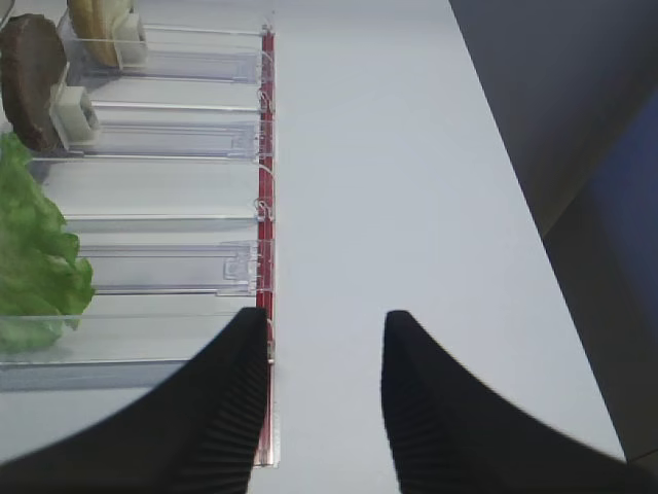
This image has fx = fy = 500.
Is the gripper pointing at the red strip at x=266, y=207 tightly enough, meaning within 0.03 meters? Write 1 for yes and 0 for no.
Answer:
0
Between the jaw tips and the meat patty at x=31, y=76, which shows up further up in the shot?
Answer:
the meat patty at x=31, y=76
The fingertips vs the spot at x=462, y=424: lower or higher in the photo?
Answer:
higher
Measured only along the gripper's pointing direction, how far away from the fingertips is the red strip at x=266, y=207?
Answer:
0.240 meters
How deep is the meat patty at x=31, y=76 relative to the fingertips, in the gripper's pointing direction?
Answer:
0.222 meters
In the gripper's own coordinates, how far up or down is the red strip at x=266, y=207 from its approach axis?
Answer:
down: 0.049 meters
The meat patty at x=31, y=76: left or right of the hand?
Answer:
left
